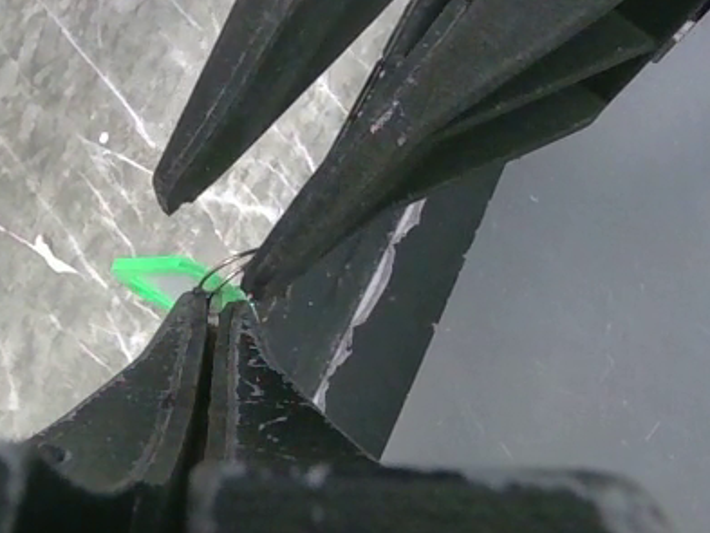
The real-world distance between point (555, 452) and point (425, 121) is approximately 481 mm.
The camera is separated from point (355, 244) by 532 mm.
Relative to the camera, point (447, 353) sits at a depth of 541 mm.
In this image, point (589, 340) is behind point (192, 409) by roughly 493 mm.
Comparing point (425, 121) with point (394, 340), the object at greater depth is point (394, 340).
